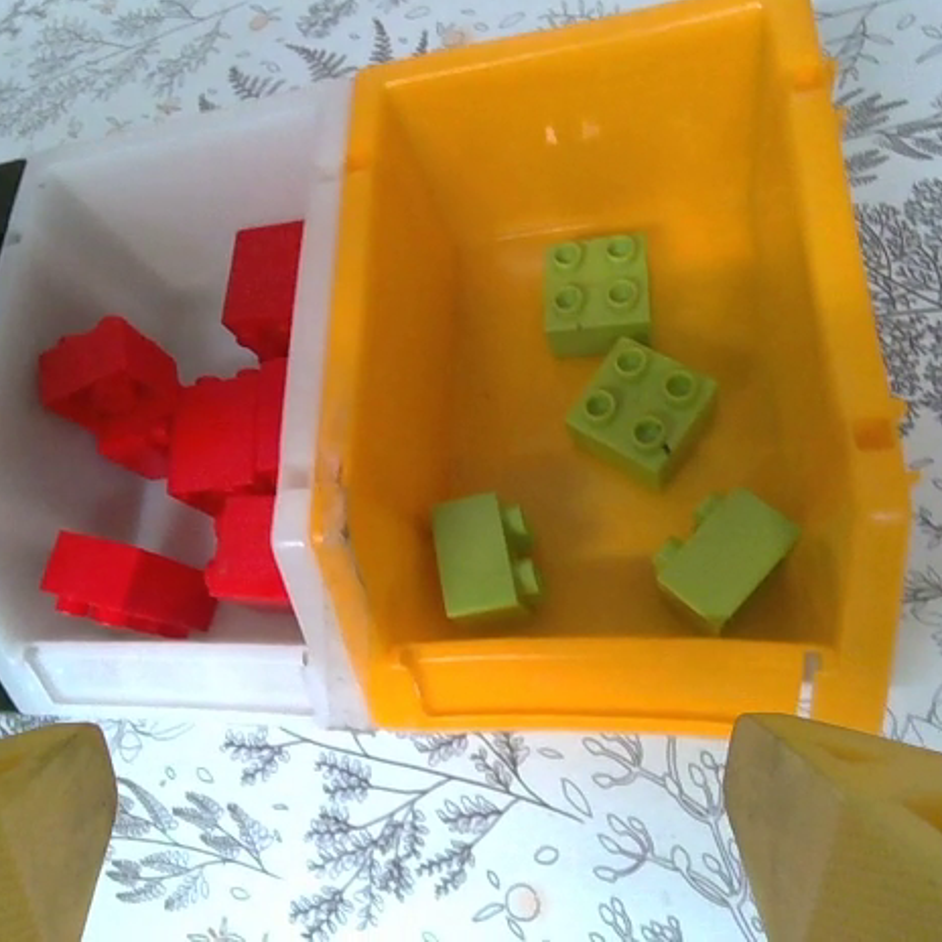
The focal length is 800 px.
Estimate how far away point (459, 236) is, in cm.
27.9
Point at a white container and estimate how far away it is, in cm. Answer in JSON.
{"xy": [122, 230], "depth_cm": 28.7}
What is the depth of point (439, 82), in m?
0.218
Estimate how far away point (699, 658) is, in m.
0.177
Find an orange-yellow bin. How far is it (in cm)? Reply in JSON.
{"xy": [677, 124], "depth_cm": 22.6}
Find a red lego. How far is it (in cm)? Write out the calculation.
Location: (108, 581)
Edges: (46, 563), (212, 613)
Size in pixels = √((212 - 46)² + (613 - 563)²) = 173 px
Real size ≈ 5.5 cm
Depth = focal length × real size / size in pixels = 800 × 5.5 / 173 = 25.4 cm
